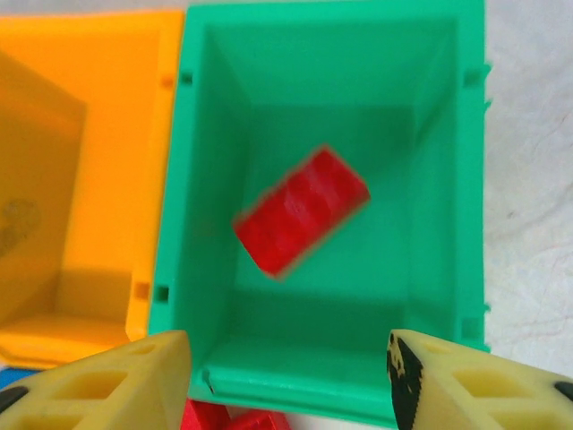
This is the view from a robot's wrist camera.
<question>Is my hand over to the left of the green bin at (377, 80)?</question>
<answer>Yes</answer>
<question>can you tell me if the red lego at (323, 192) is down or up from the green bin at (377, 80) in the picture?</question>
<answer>Down</answer>
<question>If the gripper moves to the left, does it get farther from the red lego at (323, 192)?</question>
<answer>Yes</answer>
